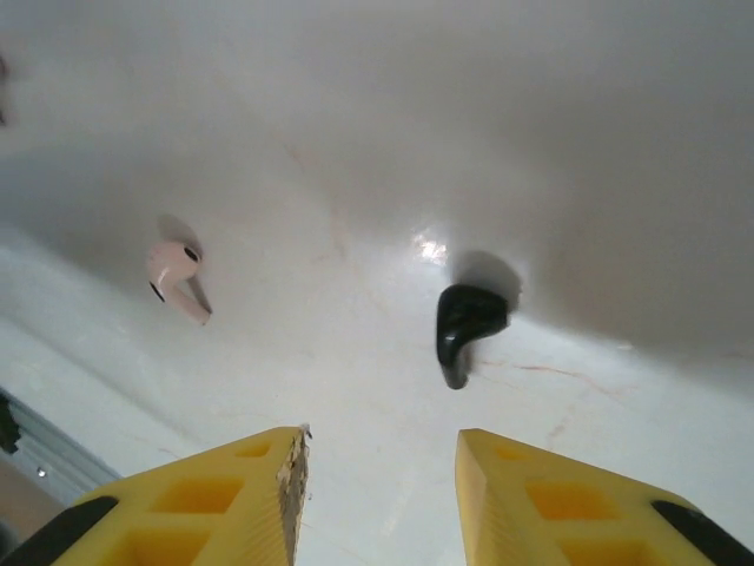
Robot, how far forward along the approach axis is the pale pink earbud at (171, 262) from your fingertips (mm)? Approx. 64mm
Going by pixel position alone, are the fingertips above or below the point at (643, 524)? Above
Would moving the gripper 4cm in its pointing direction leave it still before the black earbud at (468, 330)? No
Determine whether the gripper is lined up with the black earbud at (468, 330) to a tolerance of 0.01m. No
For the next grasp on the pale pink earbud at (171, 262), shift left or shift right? Left
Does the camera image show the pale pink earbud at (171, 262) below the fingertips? No
